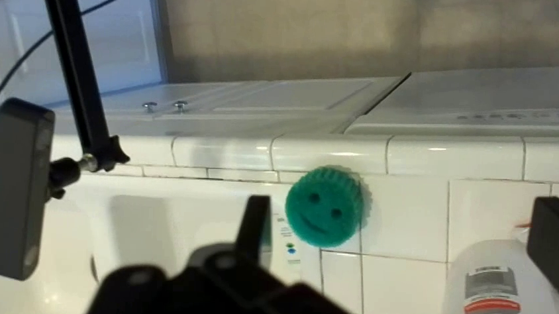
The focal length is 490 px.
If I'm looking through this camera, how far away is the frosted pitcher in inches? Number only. 18.8
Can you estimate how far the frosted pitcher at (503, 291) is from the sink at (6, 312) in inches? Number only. 45.5
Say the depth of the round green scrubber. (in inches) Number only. 24.1
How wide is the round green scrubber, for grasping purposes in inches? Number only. 4.3
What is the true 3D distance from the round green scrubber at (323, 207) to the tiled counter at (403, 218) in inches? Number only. 4.1
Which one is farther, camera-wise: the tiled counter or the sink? sink
